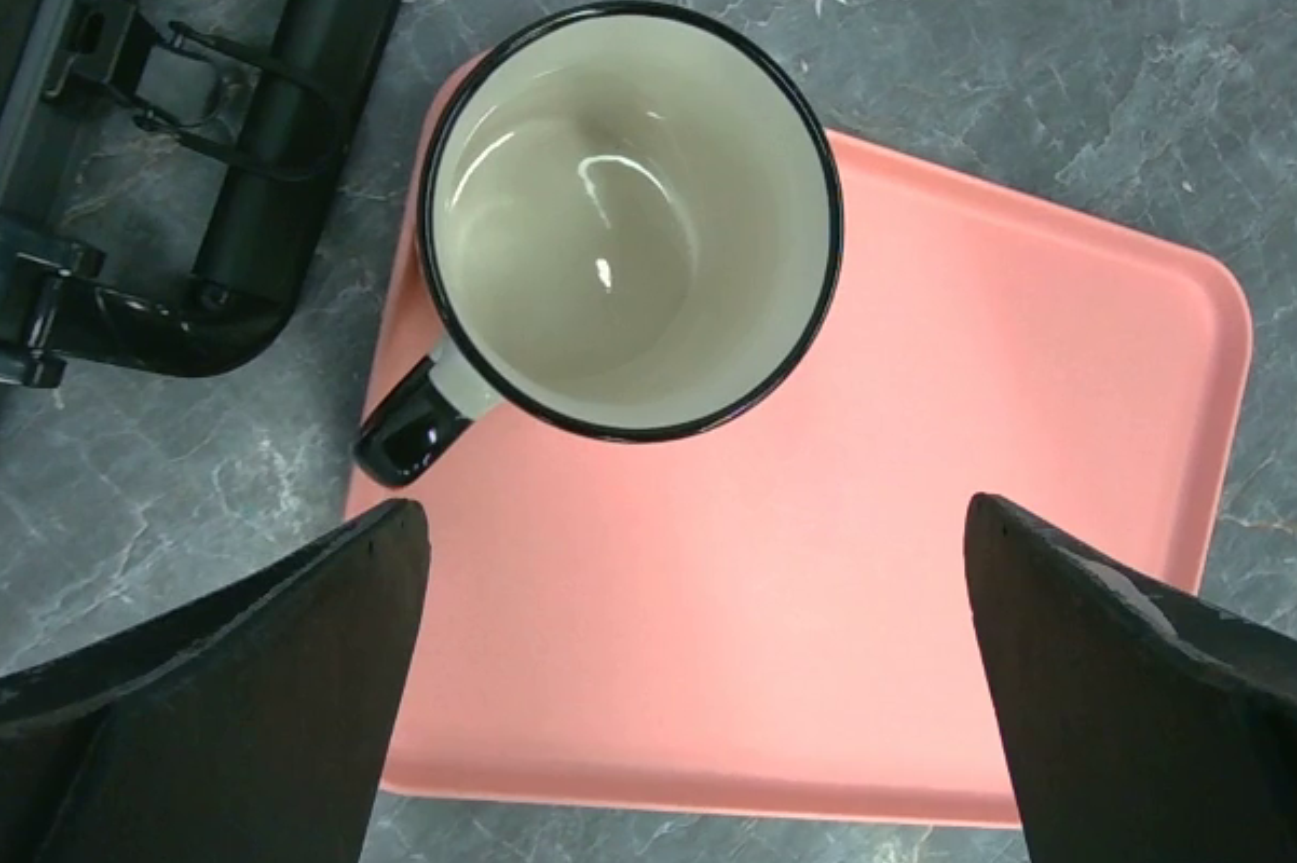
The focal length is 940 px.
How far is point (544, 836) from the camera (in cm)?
29.7
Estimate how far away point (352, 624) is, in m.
0.116
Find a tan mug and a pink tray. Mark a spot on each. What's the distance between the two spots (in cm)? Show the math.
Tan mug: at (629, 199), depth: about 27.9 cm
Pink tray: at (698, 652), depth: about 30.5 cm
Offset in the image plane: about 14.4 cm
Depth offset = 30.5 - 27.9 = 2.6 cm
Straight-line distance = sqrt(offset in the image plane^2 + depth offset^2) = sqrt(14.4^2 + 2.6^2) = 14.6 cm
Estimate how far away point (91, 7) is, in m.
0.197
